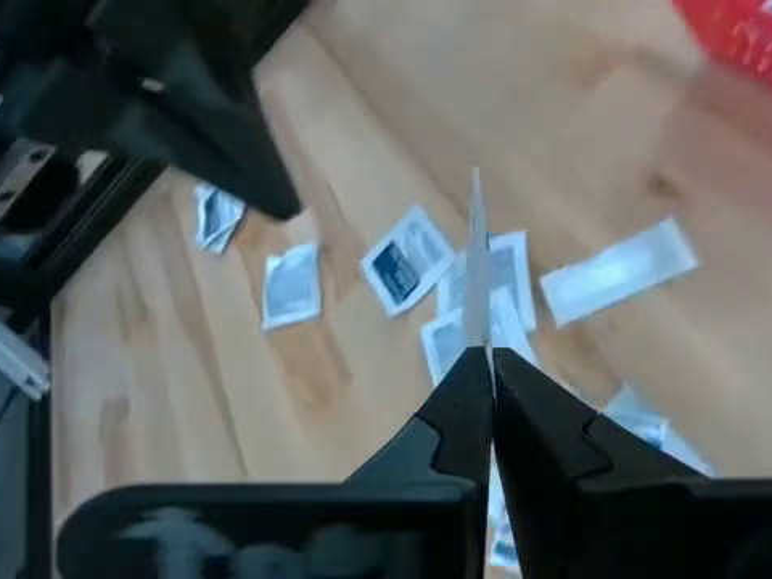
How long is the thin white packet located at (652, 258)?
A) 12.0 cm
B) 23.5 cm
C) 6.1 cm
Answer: C) 6.1 cm
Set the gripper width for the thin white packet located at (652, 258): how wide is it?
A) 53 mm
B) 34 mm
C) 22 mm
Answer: C) 22 mm
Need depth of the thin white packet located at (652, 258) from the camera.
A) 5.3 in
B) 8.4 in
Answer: B) 8.4 in
